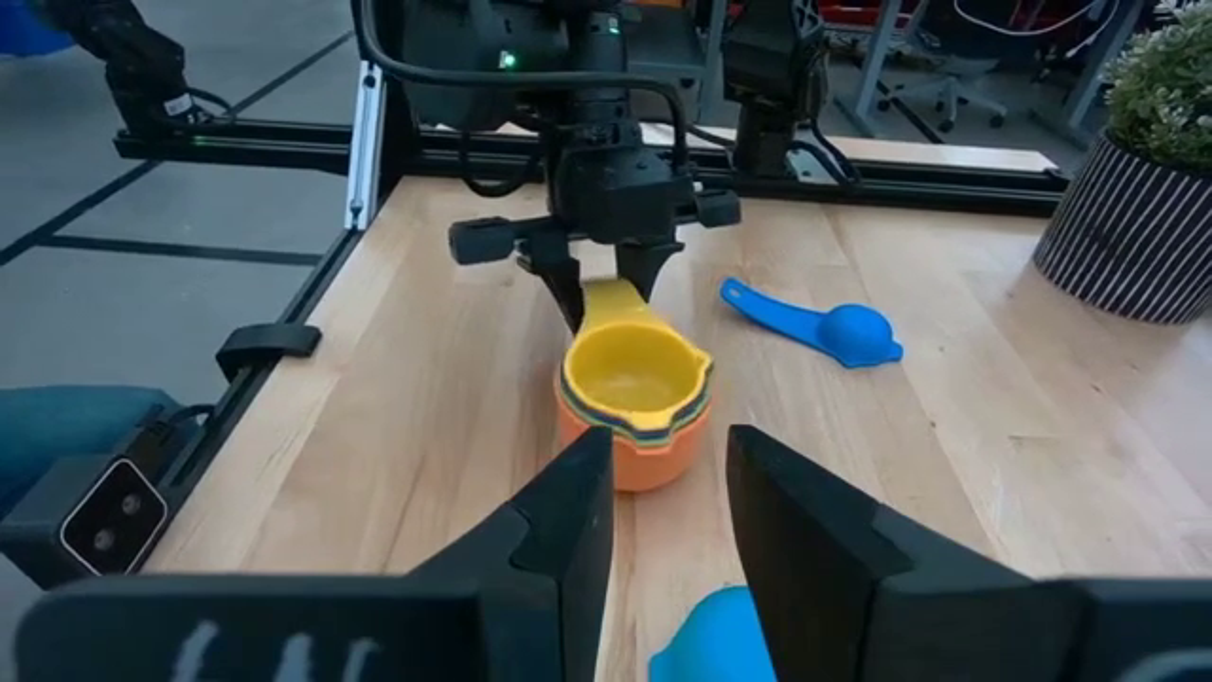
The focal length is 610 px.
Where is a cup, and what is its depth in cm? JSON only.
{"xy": [633, 379], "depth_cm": 34.7}
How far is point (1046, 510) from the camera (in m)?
0.333
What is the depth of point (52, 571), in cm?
24.5
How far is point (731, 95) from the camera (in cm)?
57.8
